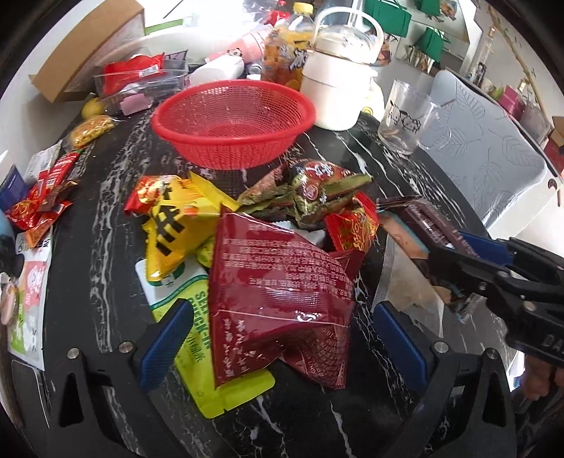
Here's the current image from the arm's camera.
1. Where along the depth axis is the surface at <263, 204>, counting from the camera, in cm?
16 centimetres
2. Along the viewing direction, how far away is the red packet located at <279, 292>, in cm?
10 centimetres
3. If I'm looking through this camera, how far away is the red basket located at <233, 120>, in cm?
27 centimetres
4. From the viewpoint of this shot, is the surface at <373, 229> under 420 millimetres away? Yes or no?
yes
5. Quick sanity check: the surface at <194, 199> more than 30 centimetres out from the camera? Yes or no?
no
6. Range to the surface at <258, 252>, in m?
0.11 metres
